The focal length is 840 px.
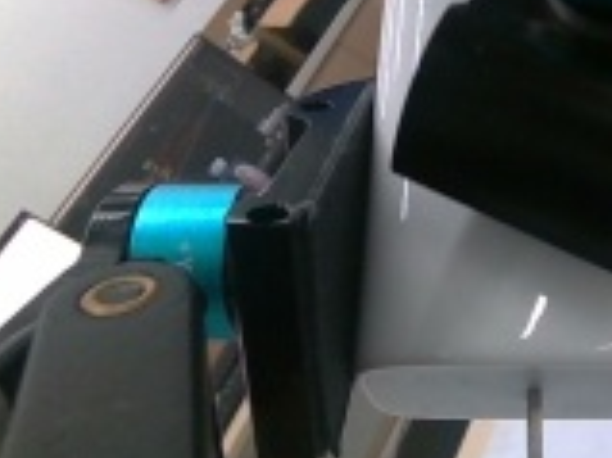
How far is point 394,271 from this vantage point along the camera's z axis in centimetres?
9.0

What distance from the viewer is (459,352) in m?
0.08

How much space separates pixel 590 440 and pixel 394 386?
34.6 cm

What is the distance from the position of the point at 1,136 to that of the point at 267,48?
38.57 inches

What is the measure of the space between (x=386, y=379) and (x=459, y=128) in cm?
2.7

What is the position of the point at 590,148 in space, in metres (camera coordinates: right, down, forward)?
(0.029, -0.008, 0.083)

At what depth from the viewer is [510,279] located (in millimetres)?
83

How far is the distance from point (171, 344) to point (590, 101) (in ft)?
0.15

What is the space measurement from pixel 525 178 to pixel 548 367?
0.02 meters

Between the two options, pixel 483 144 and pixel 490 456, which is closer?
pixel 483 144

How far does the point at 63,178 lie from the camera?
10.773ft

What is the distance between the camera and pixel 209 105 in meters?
1.92

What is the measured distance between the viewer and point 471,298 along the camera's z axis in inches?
3.31

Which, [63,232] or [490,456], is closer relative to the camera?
[490,456]

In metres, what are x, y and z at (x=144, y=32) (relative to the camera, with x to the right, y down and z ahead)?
(-0.600, -0.761, 3.385)

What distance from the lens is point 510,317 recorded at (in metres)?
0.08

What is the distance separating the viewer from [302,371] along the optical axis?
80mm

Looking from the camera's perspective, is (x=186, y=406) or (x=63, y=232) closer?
(x=186, y=406)

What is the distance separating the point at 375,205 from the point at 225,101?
186.8 centimetres

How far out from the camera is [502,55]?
86 mm

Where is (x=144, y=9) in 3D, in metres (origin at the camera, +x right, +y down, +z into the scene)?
(-0.605, -0.854, 3.394)

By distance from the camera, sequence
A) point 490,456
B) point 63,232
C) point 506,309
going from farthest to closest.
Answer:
point 63,232 → point 490,456 → point 506,309

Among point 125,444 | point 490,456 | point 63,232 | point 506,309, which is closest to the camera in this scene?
point 125,444
